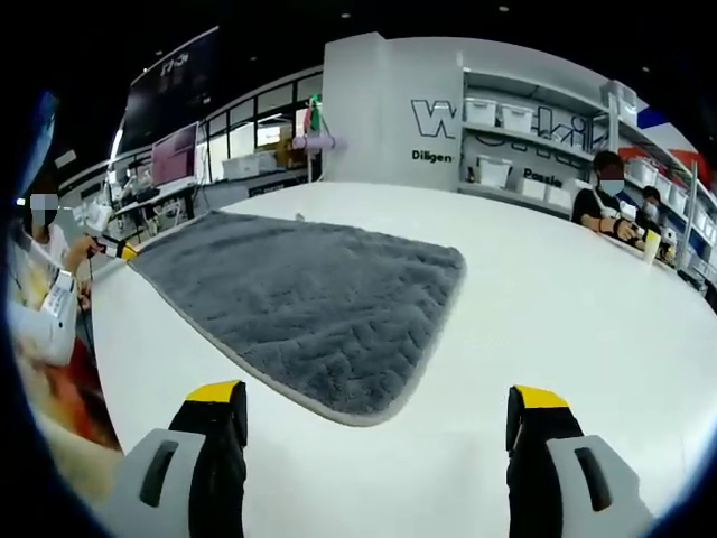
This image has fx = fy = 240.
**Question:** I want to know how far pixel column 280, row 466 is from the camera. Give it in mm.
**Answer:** Maybe 102 mm.

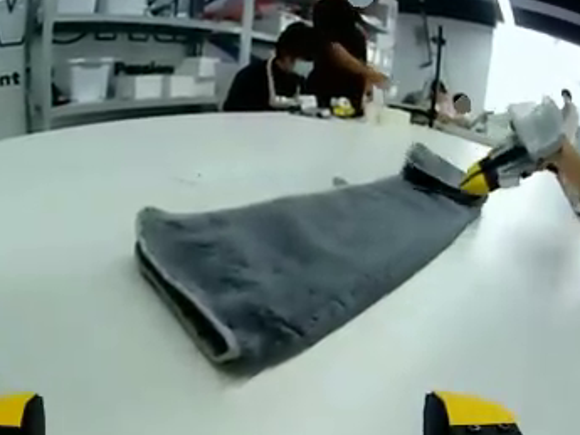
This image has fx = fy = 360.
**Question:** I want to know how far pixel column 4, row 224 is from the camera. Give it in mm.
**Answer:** Maybe 291 mm.

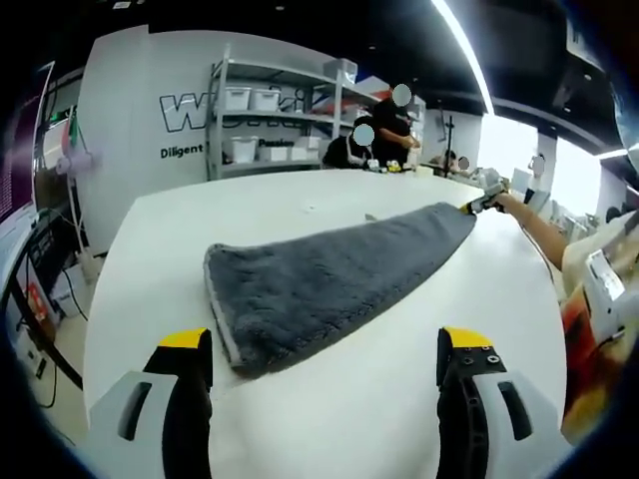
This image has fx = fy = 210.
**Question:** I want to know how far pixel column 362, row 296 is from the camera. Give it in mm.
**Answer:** Maybe 209 mm.

